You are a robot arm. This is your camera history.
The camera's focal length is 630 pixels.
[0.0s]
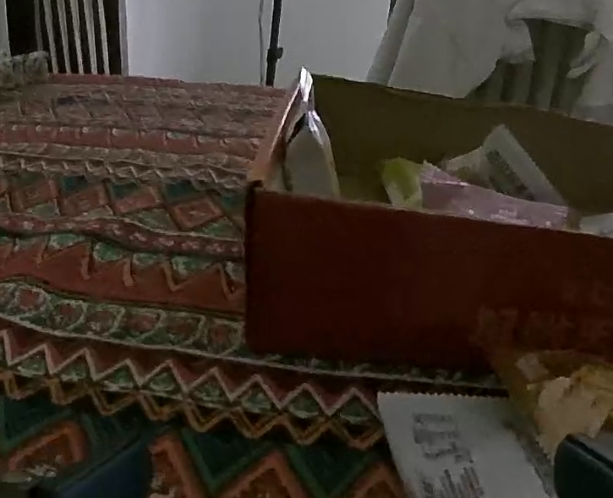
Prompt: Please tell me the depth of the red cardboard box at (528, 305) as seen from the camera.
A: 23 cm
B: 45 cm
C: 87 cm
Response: A

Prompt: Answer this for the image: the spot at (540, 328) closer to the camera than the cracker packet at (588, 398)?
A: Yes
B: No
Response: B

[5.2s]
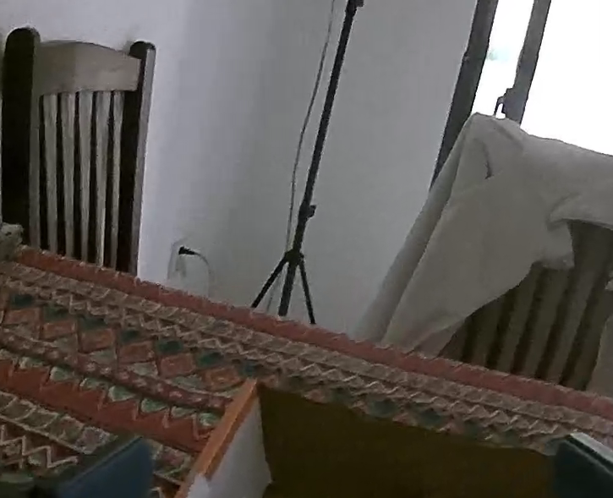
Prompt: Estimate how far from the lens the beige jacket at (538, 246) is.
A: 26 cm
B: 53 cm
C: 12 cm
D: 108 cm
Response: D

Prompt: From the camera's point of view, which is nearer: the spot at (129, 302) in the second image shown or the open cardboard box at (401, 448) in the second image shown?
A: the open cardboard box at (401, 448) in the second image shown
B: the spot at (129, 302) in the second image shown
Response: A

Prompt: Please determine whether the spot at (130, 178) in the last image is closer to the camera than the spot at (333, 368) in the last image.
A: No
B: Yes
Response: A

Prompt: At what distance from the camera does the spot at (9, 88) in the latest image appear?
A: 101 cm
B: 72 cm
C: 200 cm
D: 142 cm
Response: B

